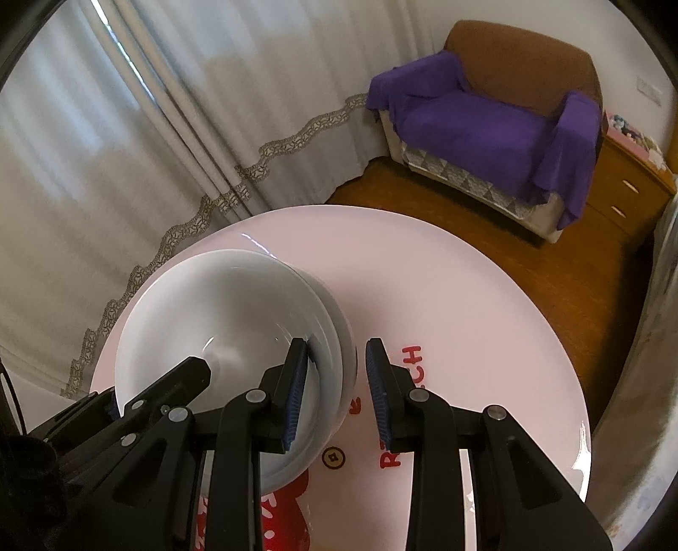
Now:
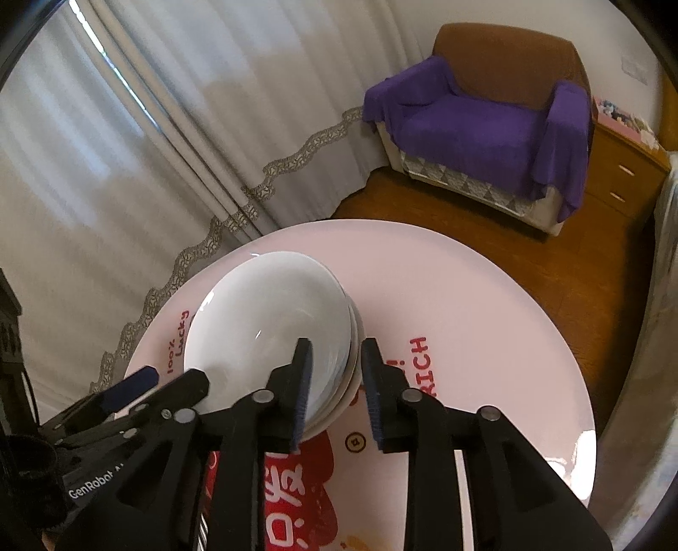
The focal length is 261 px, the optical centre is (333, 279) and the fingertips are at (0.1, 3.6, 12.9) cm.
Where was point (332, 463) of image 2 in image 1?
[306, 478]
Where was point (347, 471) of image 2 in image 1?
[323, 486]
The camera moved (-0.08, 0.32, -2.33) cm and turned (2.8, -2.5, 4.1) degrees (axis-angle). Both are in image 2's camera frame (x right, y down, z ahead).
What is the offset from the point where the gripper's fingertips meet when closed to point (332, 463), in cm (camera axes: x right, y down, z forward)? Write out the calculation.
Same point in image 1: (306, 478)
Lens distortion: too large to triangulate
Depth ≈ 14.3 cm
Right of the camera ≈ 0.0 cm
Down from the camera ≈ 12.3 cm
From the fingertips = (right, down, depth) - fingertips = (0.0, 12.3, 14.3) - (0.1, 3.6, 12.9) = (-0.1, 8.7, 1.4) cm
Would the fingertips close on that exact spot? no
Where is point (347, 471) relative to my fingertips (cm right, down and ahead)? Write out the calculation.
Same point in image 1: (323, 486)
Lens distortion: too large to triangulate
Depth ≈ 13.6 cm
Right of the camera ≈ 0.9 cm
Down from the camera ≈ 12.5 cm
From the fingertips = (right, down, depth) - fingertips = (0.9, 12.5, 13.6) - (0.1, 3.6, 12.9) = (0.8, 8.9, 0.7) cm
Would the fingertips close on that exact spot? no
